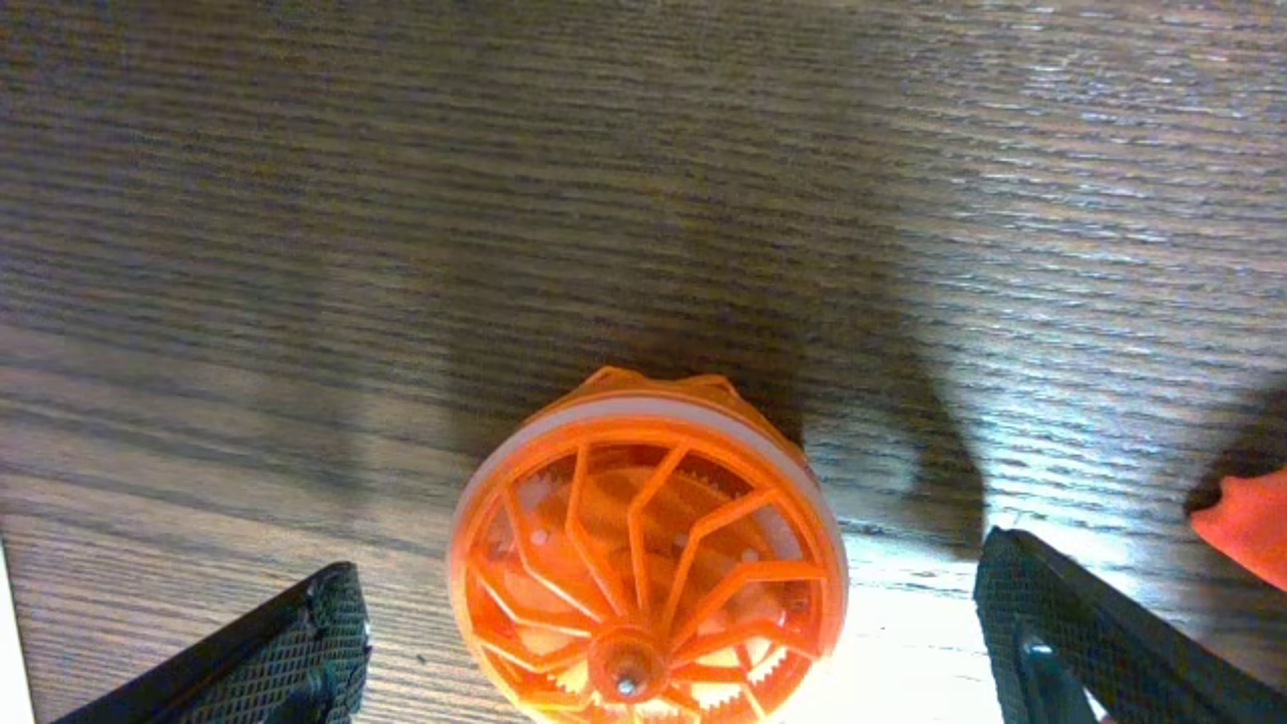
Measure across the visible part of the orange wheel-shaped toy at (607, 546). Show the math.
True span: about 4.9 cm
Edges: (451, 546), (841, 546)
Span in pixels = 841 - 451 = 390 px
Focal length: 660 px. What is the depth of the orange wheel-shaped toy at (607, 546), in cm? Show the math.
Distance from the camera = focal length * true span / span in pixels = 660 * 4.9 / 390 = 8.3 cm
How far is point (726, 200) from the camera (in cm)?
9.1
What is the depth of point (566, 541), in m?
0.08
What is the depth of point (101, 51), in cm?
9.4
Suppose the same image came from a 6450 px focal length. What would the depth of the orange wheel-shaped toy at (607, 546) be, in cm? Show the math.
Distance from the camera = focal length * true span / span in pixels = 6450 * 4.9 / 390 = 81.0 cm
